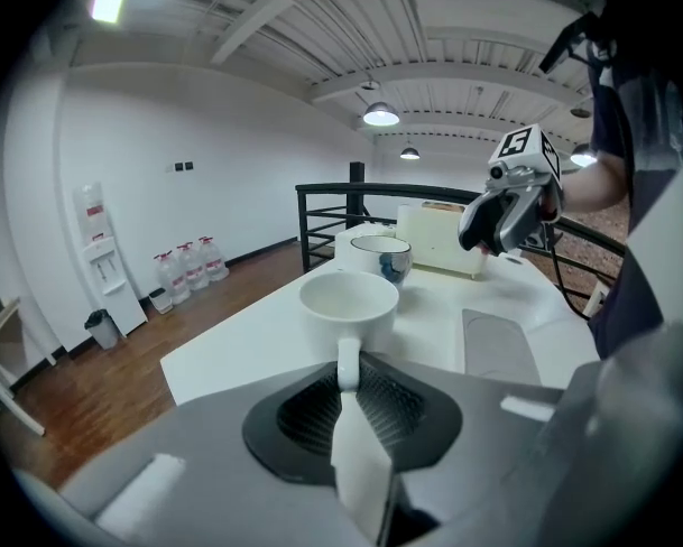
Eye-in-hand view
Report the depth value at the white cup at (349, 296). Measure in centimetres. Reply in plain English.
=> The range from the camera to the white cup at (349, 296) is 14.8 cm.
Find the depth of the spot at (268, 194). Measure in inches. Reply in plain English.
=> Along the camera's viewing axis, the spot at (268, 194) is 96.1 in out.
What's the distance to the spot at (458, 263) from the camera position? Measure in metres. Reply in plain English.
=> Seen from the camera, the spot at (458, 263) lies at a depth of 0.319 m.
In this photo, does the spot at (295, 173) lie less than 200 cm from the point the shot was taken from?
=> no
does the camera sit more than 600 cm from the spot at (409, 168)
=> no
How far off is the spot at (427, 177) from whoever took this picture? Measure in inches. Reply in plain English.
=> Relative to the camera, the spot at (427, 177) sits at a depth of 174.7 in.
